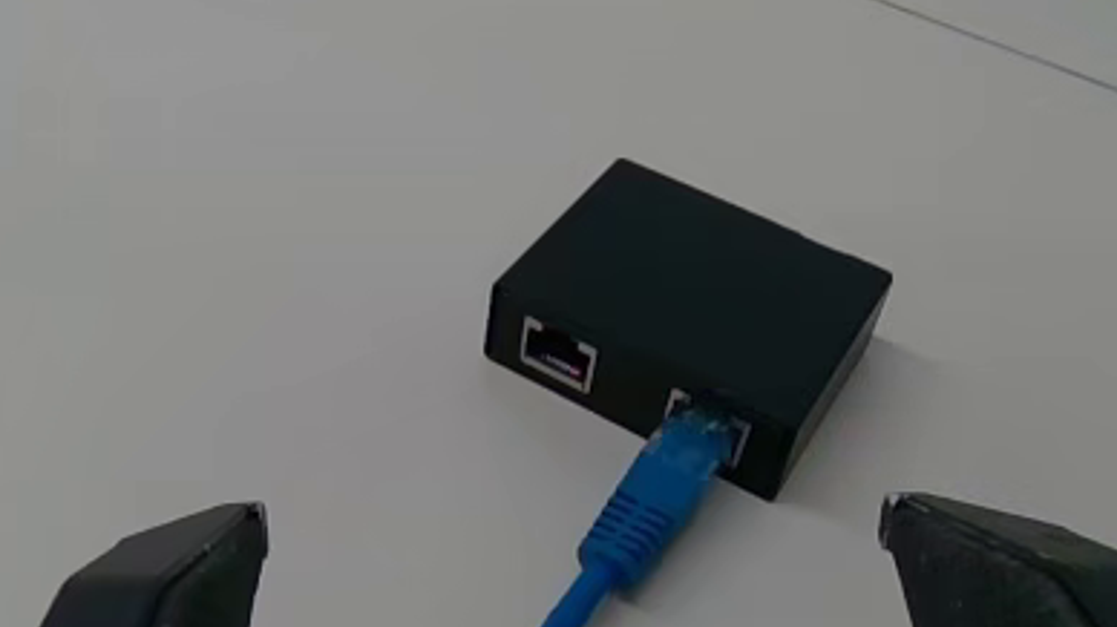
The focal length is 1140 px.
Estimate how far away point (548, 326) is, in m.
0.178
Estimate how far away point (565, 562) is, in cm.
16.8
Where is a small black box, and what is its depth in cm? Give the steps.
Position in the image: (660, 297)
Opposite edges: (540, 240), (836, 390)
Span in pixels = sqrt((836 - 540)**2 + (390 - 240)**2) = 332 px
True span ~ 5.3 cm
Depth = focal length * true span / span in pixels = 1140 * 5.3 / 332 = 18.2 cm
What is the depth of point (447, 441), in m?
0.185
